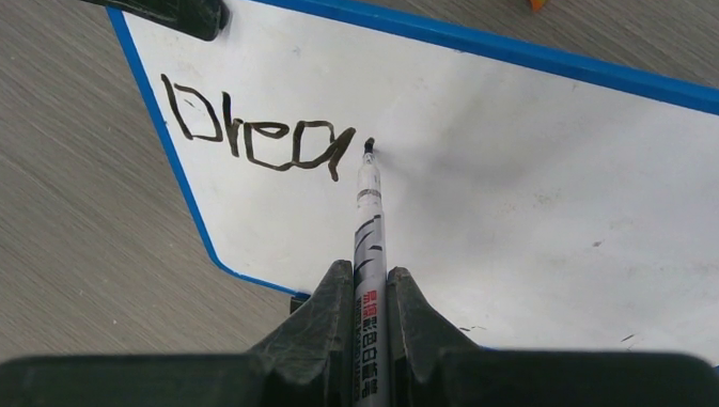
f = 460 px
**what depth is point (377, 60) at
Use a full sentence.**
The estimated depth of point (377, 60) from the camera is 14.6 centimeters.

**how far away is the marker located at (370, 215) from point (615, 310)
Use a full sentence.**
The vector from point (615, 310) to the marker located at (370, 215) has a length of 14.7 centimeters.

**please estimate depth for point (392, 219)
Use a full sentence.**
Looking through the camera, point (392, 219) is about 21.0 centimeters away.

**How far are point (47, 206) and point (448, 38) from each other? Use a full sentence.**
Taking depth into account, point (47, 206) and point (448, 38) are 35.6 centimeters apart.

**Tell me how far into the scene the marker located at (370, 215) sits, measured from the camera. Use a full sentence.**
Along the camera's viewing axis, the marker located at (370, 215) is 14.9 centimeters out.

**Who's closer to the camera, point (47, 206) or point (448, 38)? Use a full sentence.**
Comparing point (47, 206) with point (448, 38), the nearer to the camera is point (448, 38).

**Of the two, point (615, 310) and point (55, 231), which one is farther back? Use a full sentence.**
Seen from the camera, of point (615, 310) and point (55, 231) the further one is point (55, 231).

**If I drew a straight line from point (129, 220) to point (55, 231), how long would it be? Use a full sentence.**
In the real scene, point (129, 220) and point (55, 231) are separated by 6.4 centimeters, point to point.

